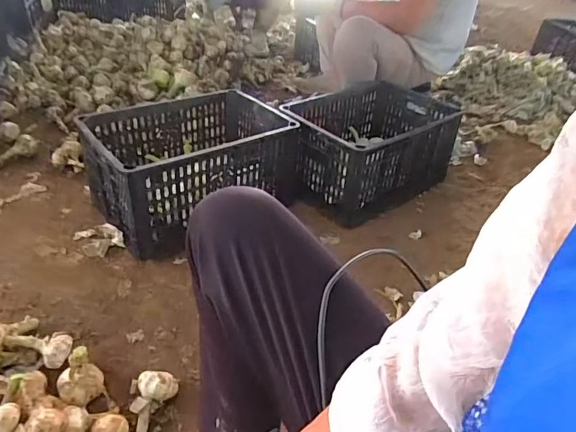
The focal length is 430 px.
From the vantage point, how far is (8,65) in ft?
4.673

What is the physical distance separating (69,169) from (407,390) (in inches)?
44.15

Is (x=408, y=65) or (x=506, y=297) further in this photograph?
(x=408, y=65)

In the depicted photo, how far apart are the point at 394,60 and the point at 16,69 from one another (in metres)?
1.238

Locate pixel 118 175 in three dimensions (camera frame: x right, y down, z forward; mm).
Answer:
(-328, -77, 829)

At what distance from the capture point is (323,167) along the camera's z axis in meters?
1.088

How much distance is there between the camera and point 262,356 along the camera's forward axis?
411 millimetres

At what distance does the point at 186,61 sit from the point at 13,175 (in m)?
0.687

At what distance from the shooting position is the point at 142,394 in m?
0.666

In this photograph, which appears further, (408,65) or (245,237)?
(408,65)

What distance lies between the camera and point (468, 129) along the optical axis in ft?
5.214

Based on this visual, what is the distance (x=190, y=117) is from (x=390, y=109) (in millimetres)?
593

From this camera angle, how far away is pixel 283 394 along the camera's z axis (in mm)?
407

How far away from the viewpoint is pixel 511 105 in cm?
173.8

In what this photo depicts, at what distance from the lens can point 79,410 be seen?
62.1cm

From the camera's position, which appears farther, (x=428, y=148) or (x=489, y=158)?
(x=489, y=158)

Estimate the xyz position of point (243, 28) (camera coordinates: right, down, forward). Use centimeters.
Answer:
(-23.8, -101.7, 232.4)

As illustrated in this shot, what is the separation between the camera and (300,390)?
40.2cm

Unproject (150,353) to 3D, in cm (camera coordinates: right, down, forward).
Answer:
(-24.5, 24.5, 76.6)

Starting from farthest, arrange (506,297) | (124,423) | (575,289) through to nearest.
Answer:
(124,423) → (506,297) → (575,289)

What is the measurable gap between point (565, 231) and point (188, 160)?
0.739 meters

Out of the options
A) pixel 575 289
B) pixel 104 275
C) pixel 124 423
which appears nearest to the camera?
pixel 575 289

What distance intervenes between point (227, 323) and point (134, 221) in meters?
0.534
